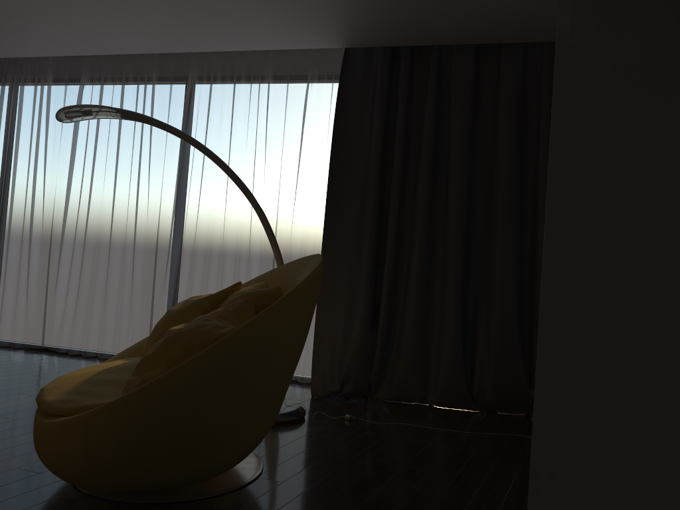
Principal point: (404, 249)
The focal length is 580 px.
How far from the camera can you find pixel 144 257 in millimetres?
5050

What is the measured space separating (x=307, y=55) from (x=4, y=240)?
334 cm

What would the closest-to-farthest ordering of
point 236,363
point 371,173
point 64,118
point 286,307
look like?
point 236,363 < point 286,307 < point 64,118 < point 371,173

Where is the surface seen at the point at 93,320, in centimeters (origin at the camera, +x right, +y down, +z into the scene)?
(-272, 62, 510)

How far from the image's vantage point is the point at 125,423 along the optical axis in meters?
1.88

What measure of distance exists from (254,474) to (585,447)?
2.24 meters

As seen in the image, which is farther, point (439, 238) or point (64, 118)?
point (439, 238)

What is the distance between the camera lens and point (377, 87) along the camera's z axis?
4.17 metres

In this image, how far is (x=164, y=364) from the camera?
6.93ft

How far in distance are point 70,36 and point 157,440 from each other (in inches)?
143

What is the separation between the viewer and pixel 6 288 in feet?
17.4

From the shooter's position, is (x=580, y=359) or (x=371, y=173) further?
(x=371, y=173)

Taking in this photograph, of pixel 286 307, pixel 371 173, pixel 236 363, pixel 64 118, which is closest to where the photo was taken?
pixel 236 363

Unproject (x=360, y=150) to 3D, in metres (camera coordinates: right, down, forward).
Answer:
(-0.32, -0.72, 4.27)

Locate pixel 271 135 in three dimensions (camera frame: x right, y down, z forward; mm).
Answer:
(-1089, -934, 4814)

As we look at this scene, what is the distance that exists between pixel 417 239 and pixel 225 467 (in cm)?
222

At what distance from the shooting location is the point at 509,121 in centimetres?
393

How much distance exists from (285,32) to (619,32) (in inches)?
144

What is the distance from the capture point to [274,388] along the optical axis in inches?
88.7

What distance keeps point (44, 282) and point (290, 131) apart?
105 inches

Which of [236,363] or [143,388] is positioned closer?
[143,388]

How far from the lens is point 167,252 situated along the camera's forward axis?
501cm

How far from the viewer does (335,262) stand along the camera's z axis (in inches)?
167
